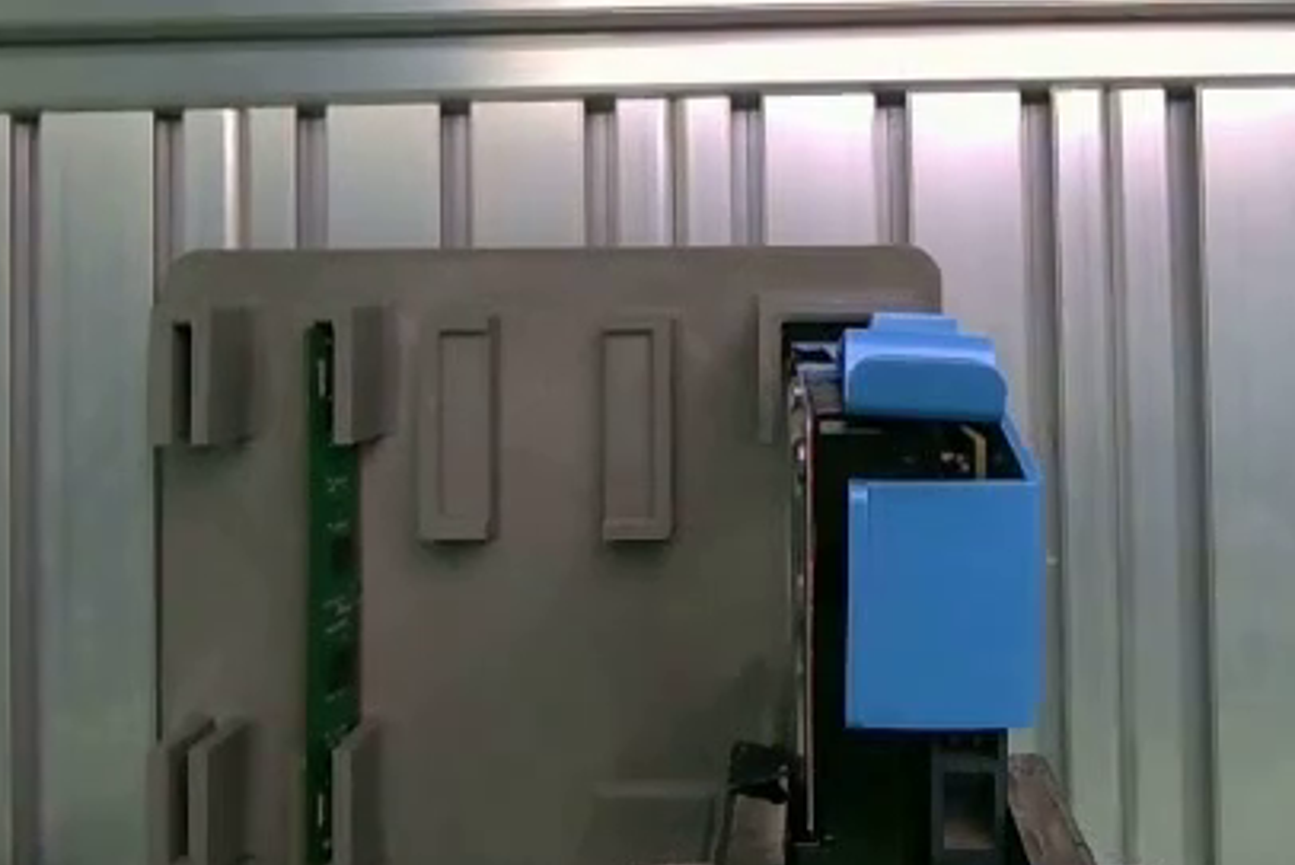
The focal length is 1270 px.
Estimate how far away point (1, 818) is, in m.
0.337
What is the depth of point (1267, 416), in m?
0.344
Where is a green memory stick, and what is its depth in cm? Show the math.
Position in the image: (333, 595)
Edge pixels: (331, 327), (331, 860)
Apparent size = 860 - 327 = 533 px
True size ≈ 13.3 cm
Depth = focal length * true size / apparent size = 1270 * 13.3 / 533 = 31.7 cm
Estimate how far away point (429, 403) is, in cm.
32.4
